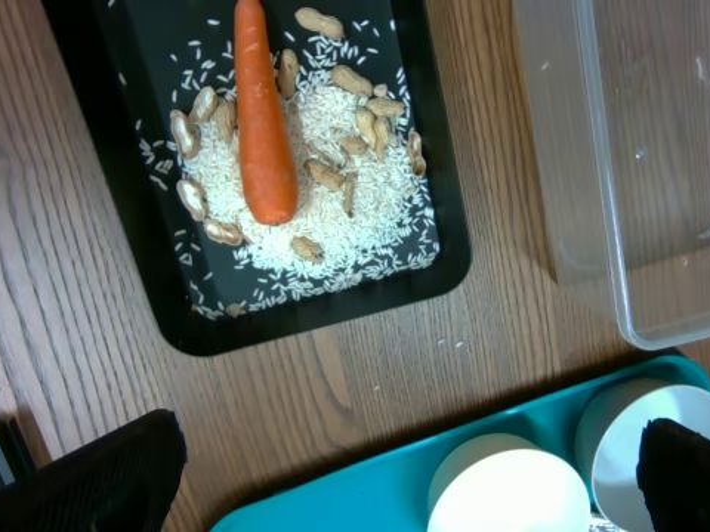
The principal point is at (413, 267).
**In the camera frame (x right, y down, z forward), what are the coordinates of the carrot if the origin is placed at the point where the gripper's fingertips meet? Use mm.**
[-80, -89, 173]

